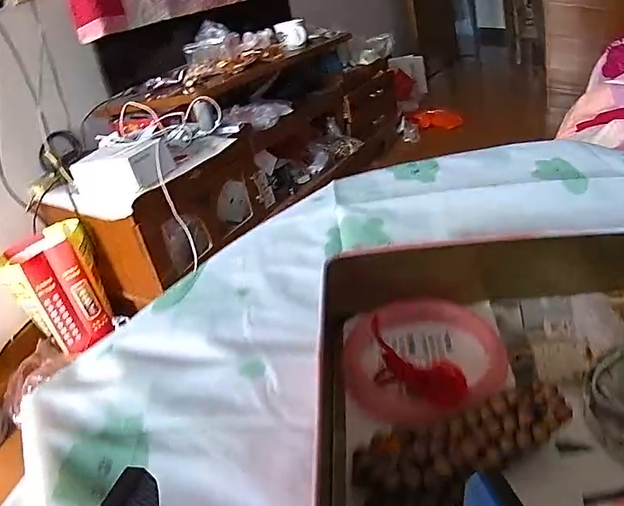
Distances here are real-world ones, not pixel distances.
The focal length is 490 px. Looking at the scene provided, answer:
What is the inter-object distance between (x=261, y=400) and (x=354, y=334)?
0.182ft

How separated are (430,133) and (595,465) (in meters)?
2.21

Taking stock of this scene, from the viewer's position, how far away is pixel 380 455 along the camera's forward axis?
157 millimetres

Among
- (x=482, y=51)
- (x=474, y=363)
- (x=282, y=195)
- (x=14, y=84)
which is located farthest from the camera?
(x=482, y=51)

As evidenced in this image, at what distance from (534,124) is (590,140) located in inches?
72.32

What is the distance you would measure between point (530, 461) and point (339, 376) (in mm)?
90

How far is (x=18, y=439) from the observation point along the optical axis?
3.294 ft

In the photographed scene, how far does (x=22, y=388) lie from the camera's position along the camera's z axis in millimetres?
1011

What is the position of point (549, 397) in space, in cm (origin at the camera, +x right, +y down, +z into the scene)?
(9.1, 5.2, 16.7)

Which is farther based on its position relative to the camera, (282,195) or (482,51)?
(482,51)

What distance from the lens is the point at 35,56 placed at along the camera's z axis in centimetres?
116.3

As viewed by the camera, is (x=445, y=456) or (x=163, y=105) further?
(x=163, y=105)

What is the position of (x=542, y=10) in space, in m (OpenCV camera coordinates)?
(1.364, -1.535, 2.499)

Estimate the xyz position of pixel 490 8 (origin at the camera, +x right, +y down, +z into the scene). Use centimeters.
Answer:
(174.6, -253.0, 428.5)

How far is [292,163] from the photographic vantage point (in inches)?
64.21

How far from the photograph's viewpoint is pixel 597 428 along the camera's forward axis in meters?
0.17

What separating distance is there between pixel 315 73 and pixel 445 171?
1.48 metres

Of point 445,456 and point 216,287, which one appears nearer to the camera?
point 445,456

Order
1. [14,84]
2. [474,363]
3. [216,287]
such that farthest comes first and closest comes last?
[14,84]
[216,287]
[474,363]

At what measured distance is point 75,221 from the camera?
117.6 centimetres

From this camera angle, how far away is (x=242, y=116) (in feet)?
4.51

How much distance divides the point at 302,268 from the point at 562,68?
3009 mm

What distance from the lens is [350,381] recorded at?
0.694 feet
